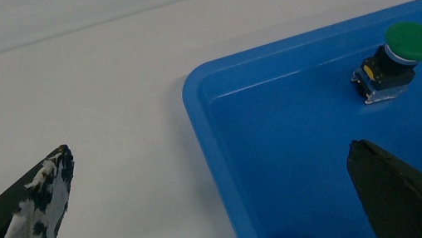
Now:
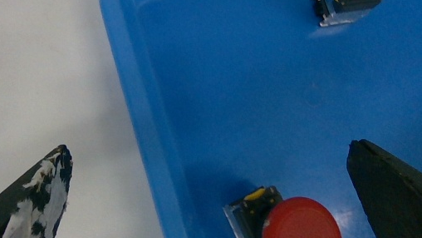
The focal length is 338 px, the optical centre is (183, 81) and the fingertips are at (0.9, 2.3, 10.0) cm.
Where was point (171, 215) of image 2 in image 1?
out of view
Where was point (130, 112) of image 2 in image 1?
[215, 181]
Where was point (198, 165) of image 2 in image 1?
[280, 234]
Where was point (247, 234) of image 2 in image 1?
out of view
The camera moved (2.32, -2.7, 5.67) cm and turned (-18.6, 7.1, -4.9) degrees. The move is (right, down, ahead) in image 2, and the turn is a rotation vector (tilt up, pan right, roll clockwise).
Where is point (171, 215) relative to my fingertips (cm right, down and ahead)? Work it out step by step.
Same point in image 1: out of view, so can't triangulate
Depth ≈ 19.8 cm
Right of the camera = (x - centre x) × depth / focal length = (171 - 183) × 19.8 / 338 = -0.7 cm
Down from the camera = (y - centre y) × depth / focal length = (215 - 81) × 19.8 / 338 = 7.8 cm
From the fingertips = (right, down, depth) - fingertips = (-0.7, 7.8, 19.8) - (0.9, 2.3, 10.0) = (-1.6, 5.5, 9.8) cm
Is that point where the fingertips would close? no
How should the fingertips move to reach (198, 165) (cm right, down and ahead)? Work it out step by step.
Same point in image 1: (280, 234)
Lens distortion: small
With the camera's turn undone = (280, 234) rotated by (18.6, -7.1, 4.9) degrees = (222, 118)
Parallax in y = 118 - 165 = -47 px
Pixels from centre = 118 - 81 = 37 px
Depth = (focal length × move down - pixels from centre × move ahead) / parallax = (338 × (-2.7) - 37 × 5.67) / (-47) = (-912.6 - 209.79) / (-47) = -1122.39 / (-47) = 23.9 cm
Right of the camera = (x - centre x) × depth / focal length = (198 - 183) × 23.9 / 338 = 1.1 cm
Down from the camera = (y - centre y) × depth / focal length = (165 - 81) × 23.9 / 338 = 5.9 cm
From the fingertips = (right, down, depth) - fingertips = (1.1, 5.9, 23.9) - (0.9, 2.3, 10.0) = (0.2, 3.6, 13.9) cm
Is that point where the fingertips would close? no
